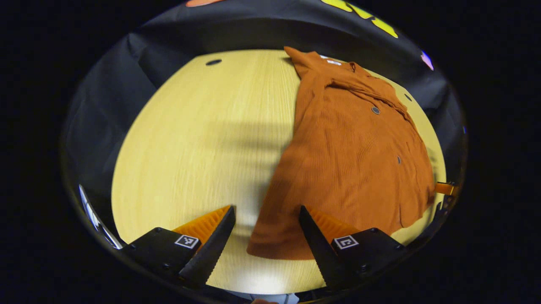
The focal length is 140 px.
Say how far the spot at pixel [330, 227] is from the spot at pixel [180, 232]. Use centimeters.
~12.0cm
How far from the camera would you say the spot at pixel [330, 227] is, in centimeters?
8.9cm from the camera.
Need depth of the spot at pixel [359, 240] from the camera. Use centimeters.
Roughly 5.7cm from the viewpoint.
